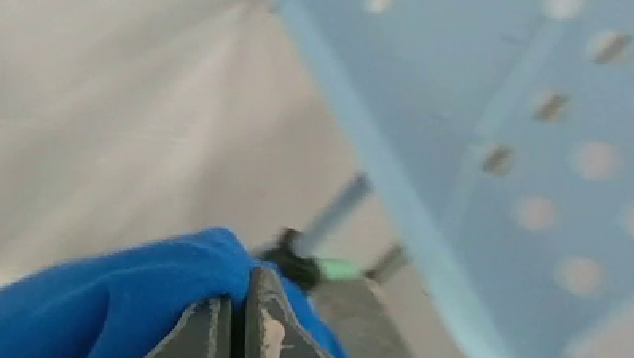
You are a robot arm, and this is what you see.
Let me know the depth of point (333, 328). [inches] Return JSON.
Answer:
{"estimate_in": 40.4}
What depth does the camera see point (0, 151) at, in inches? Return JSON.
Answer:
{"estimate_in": 24.1}
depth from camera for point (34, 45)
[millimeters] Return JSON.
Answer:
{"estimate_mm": 545}
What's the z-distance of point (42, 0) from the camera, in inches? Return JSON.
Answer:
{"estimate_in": 20.3}
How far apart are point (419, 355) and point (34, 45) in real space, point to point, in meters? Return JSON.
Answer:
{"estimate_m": 0.806}
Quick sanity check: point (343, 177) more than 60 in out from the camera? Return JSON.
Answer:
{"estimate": false}
